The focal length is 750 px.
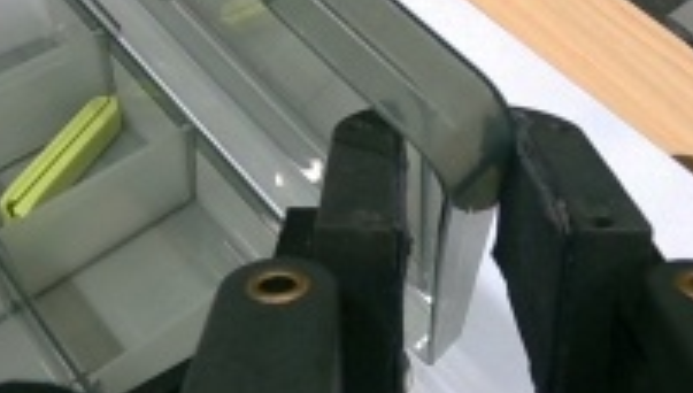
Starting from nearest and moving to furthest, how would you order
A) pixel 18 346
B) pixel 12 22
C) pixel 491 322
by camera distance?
pixel 18 346, pixel 491 322, pixel 12 22

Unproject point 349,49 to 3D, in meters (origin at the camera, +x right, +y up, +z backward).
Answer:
(0.001, 0.019, -0.096)

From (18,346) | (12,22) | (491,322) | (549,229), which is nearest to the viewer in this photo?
(549,229)

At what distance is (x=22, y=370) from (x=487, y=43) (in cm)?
21.9

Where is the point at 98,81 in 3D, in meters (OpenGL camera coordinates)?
(-0.085, 0.040, -0.259)

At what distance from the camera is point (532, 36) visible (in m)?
0.364

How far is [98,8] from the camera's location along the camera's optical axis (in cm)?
25.7

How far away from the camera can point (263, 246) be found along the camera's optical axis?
254mm

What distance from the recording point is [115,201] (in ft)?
0.749

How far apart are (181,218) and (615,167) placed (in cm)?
16.9

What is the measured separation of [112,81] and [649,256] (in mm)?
224

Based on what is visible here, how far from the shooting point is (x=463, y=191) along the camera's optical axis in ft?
0.305

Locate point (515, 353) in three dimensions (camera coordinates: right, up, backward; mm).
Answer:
(56, -51, -249)

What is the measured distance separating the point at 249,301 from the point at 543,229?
0.033 metres

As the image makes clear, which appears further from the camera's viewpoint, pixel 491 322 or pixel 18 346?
pixel 491 322

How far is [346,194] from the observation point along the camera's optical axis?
0.082 metres

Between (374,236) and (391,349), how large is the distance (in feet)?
0.040

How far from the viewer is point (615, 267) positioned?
7.5 centimetres

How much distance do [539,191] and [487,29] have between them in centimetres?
26.0

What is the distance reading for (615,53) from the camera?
1.197 ft

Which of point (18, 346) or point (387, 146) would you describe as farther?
point (18, 346)

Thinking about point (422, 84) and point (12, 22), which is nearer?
point (422, 84)

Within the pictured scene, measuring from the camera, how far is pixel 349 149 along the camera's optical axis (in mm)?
92
